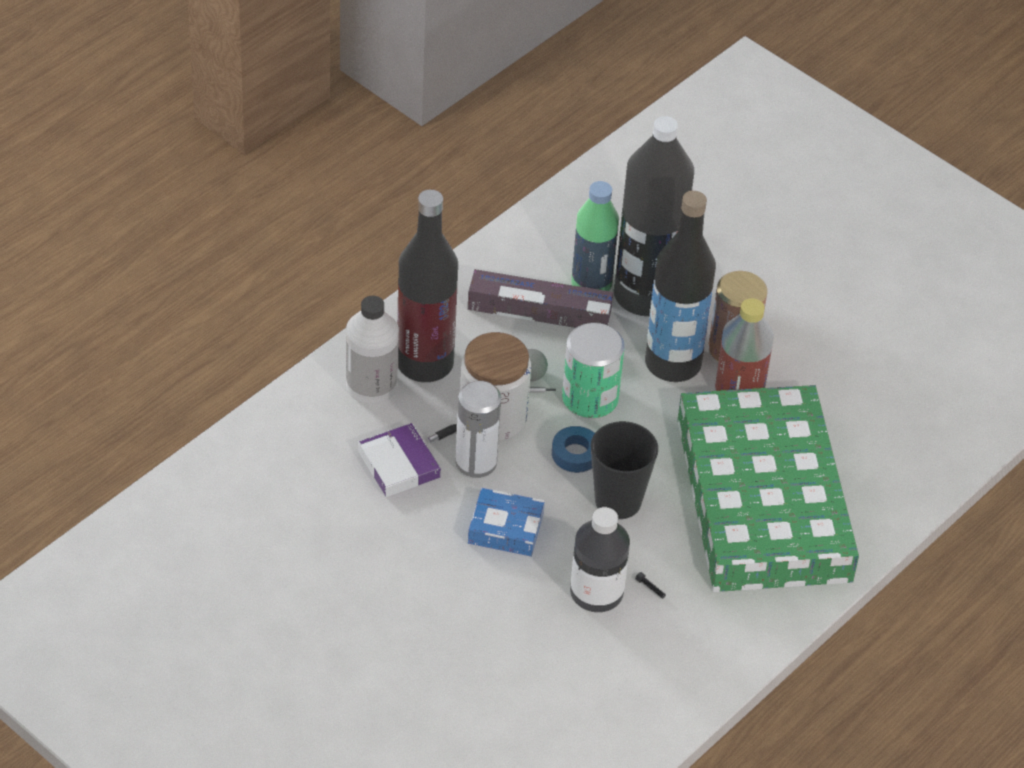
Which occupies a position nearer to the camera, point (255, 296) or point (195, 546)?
point (195, 546)

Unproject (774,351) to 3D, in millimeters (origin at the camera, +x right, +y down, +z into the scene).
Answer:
(349, -43, 3757)

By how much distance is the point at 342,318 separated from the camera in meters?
4.851

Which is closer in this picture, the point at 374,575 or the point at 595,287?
the point at 374,575

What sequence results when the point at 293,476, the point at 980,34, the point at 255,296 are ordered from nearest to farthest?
1. the point at 293,476
2. the point at 255,296
3. the point at 980,34

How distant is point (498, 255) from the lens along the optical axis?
12.634ft

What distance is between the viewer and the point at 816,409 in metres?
3.619

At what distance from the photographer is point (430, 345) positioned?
3.639 meters

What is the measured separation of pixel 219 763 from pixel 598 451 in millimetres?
622

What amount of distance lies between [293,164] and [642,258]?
151.5cm

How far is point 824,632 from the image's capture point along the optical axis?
3456 mm

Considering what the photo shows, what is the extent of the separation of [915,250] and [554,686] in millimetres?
903

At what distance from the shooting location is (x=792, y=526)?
3.490 meters

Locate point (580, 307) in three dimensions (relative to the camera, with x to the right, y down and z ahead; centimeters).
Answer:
(9.1, -10.1, 374.2)

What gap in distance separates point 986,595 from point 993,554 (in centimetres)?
8.6

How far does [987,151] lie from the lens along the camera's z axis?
5200 millimetres

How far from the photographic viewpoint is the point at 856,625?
4465mm
